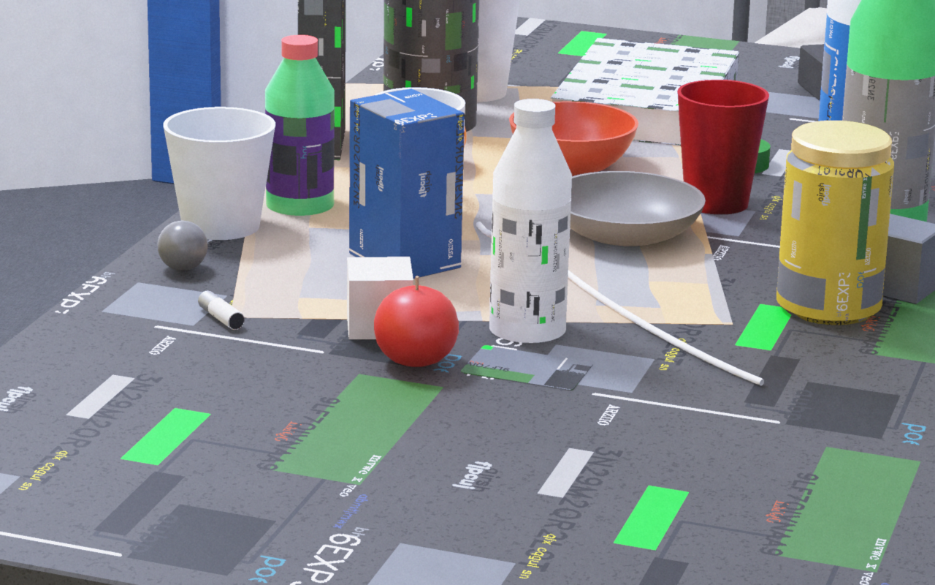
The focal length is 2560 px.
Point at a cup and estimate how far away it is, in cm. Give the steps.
Location: (721, 140)
Edge pixels: (723, 80), (723, 214)
Size in the image = 214 - 80 = 134 px
Real size: about 11.9 cm
Depth = focal length * real size / size in the image = 2560 * 11.9 / 134 = 227.3 cm
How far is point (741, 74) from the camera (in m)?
2.57
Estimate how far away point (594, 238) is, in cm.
209.6
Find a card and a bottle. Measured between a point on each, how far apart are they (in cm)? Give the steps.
Card: pixel (527, 368), depth: about 187.5 cm
Bottle: pixel (530, 230), depth: about 188.7 cm
Difference across the image: about 10.1 cm
Depth difference = 188.7 - 187.5 = 1.2 cm
Straight-line distance = sqrt(difference across the image^2 + depth difference^2) = sqrt(10.1^2 + 1.2^2) = 10.2 cm
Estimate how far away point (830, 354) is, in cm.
191.4
